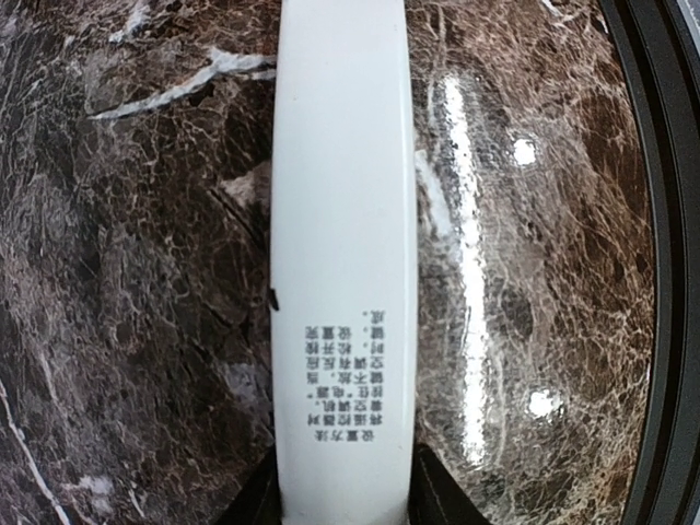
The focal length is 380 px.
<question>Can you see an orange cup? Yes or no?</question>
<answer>no</answer>
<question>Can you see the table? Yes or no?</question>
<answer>yes</answer>
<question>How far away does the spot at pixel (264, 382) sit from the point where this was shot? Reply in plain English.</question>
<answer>9.6 centimeters from the camera.</answer>
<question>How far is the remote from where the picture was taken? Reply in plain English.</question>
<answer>The depth is 7.0 centimeters.</answer>
